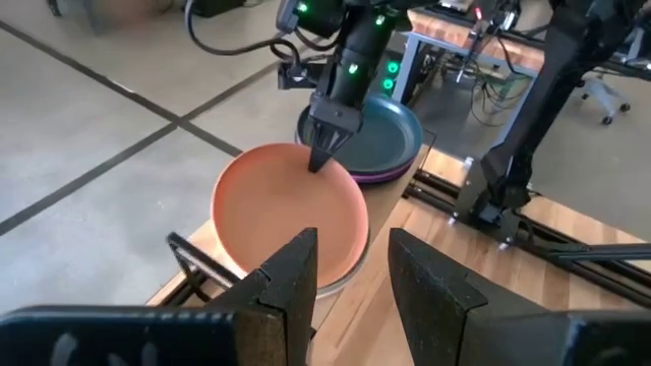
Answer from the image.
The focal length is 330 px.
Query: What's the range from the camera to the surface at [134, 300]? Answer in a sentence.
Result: The depth of the surface at [134, 300] is 52.0 in.
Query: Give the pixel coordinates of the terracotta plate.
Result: [290, 207]
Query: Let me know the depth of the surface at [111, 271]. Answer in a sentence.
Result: From the lens, the surface at [111, 271] is about 54.7 in away.
